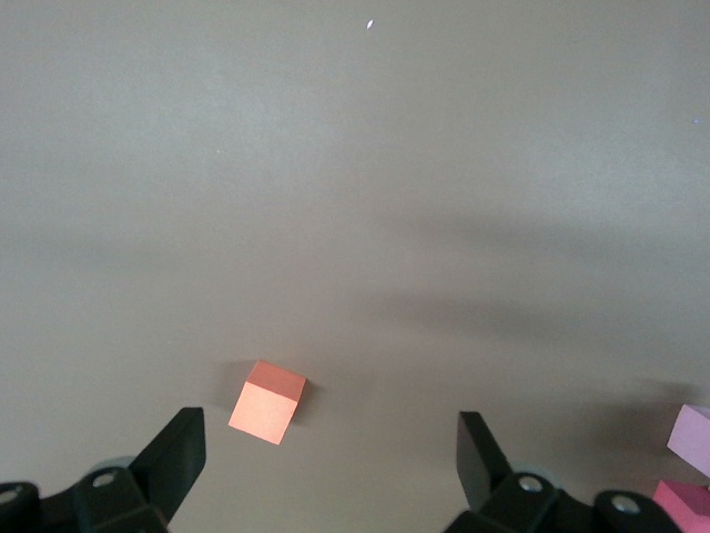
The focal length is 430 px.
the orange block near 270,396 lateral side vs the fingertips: left
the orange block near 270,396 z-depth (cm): 47.6
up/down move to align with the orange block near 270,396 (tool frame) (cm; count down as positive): 10.4
